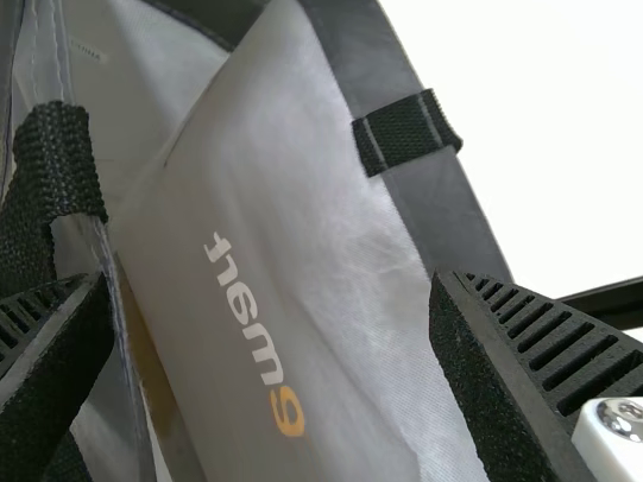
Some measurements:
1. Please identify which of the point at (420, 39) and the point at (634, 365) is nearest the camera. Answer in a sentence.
Of the point at (420, 39) and the point at (634, 365), the one in front from the camera's view is the point at (634, 365).
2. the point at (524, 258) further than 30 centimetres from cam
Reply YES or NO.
YES
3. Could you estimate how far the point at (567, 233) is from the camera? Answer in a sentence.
Seen from the camera, the point at (567, 233) lies at a depth of 45.7 centimetres.
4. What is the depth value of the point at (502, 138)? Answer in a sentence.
The camera sees the point at (502, 138) at a depth of 48.8 centimetres.
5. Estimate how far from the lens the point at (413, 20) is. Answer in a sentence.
The photo places the point at (413, 20) at a depth of 53.7 centimetres.
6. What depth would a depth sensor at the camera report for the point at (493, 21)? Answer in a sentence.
Along the camera's viewing axis, the point at (493, 21) is 47.2 centimetres out.
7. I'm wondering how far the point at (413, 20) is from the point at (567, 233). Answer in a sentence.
The Euclidean distance from the point at (567, 233) to the point at (413, 20) measures 28.8 centimetres.
